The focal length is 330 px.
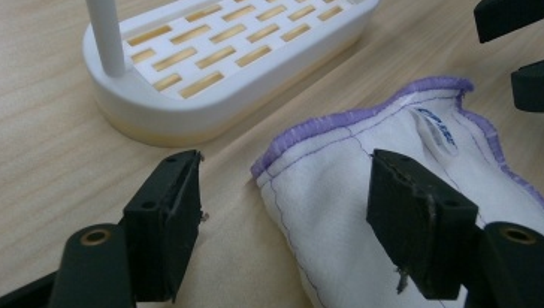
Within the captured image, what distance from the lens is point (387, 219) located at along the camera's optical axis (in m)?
0.09

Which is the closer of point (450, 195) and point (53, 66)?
point (450, 195)

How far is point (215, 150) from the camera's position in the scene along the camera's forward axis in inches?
5.31

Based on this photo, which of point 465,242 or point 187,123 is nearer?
point 465,242

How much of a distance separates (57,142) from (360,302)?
11.9 cm

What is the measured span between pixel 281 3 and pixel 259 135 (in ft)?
0.27

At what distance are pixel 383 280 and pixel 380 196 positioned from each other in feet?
0.08

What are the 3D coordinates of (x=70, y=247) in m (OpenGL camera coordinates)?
(-0.038, -0.018, -0.059)

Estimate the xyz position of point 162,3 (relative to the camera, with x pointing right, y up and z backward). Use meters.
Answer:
(-0.061, 0.083, -0.175)

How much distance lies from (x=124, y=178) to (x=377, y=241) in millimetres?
90

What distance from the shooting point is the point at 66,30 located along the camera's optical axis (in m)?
0.15

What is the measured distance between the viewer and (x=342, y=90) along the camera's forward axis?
171mm

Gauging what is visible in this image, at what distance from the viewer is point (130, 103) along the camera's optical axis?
11.0cm

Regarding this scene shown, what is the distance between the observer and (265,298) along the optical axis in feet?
0.36

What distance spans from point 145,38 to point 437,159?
13.5 centimetres

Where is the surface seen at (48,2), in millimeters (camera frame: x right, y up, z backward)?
(-112, 76, -156)

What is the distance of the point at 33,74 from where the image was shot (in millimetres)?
133

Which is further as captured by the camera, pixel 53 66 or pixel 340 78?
pixel 340 78

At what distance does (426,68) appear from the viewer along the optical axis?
0.653ft

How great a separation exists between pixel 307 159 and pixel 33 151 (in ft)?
0.33

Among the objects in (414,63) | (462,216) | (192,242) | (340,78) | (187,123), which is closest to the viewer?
(462,216)

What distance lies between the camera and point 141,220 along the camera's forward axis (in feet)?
0.21

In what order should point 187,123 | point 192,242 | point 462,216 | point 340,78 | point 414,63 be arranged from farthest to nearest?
point 414,63 > point 340,78 > point 187,123 > point 192,242 > point 462,216
